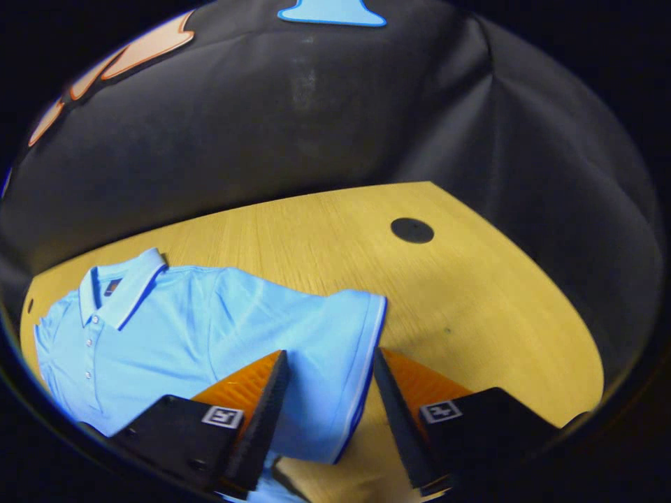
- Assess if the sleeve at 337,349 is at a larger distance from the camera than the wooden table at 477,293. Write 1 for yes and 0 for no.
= 0
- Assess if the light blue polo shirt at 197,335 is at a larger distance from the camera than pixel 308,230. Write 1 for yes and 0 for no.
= 0
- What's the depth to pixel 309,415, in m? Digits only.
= 0.103
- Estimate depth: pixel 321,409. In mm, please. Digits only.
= 107
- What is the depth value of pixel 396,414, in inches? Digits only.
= 2.8
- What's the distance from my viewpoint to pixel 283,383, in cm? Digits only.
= 10.9
